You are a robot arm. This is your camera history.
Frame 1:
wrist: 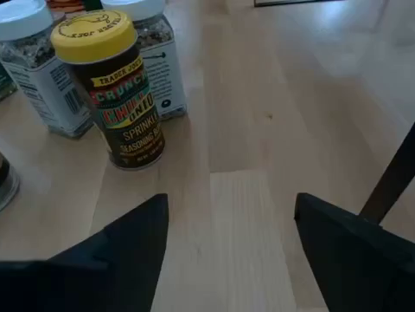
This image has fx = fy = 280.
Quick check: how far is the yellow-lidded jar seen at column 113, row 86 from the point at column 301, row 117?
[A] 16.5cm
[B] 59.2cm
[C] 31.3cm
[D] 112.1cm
A
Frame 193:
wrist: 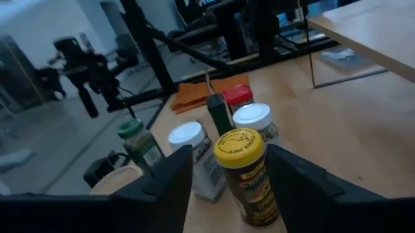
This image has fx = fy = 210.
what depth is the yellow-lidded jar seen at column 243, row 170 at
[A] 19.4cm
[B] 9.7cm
A
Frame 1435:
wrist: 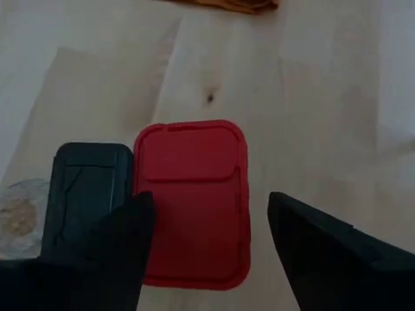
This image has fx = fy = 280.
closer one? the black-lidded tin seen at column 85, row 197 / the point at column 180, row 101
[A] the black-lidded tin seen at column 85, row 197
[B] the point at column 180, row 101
A
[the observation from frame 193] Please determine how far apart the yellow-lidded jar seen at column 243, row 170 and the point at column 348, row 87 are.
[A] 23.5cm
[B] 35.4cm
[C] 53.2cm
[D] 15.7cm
B
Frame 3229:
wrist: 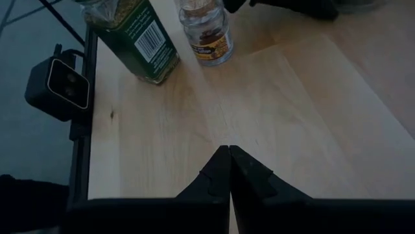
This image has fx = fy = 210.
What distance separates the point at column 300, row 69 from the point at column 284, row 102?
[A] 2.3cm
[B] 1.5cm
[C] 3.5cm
C
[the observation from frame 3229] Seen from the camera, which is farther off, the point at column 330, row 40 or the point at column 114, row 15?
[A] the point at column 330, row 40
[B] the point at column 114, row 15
A
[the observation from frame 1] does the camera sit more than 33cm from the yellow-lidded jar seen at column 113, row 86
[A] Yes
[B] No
B
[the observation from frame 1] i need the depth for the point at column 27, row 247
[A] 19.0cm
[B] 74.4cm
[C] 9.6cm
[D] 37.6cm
A
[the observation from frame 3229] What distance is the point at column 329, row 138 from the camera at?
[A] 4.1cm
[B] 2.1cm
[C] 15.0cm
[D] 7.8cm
C
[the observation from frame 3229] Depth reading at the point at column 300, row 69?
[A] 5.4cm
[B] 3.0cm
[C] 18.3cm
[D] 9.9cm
C
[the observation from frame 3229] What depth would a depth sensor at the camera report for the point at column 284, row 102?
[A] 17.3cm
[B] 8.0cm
A
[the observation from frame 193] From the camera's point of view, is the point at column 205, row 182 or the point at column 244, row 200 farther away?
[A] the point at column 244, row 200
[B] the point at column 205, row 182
B
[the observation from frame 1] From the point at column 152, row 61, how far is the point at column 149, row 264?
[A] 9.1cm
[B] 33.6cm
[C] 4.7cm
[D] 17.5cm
D
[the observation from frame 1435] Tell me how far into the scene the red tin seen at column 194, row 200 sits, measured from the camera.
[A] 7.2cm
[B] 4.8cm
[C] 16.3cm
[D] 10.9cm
D
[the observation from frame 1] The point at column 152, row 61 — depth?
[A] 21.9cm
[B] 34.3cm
A
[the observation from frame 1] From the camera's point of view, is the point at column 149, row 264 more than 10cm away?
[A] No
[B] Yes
A
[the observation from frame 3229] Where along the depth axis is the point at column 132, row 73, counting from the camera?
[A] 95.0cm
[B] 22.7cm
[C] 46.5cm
B
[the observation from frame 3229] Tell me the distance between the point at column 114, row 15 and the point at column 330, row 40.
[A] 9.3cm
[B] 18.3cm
B
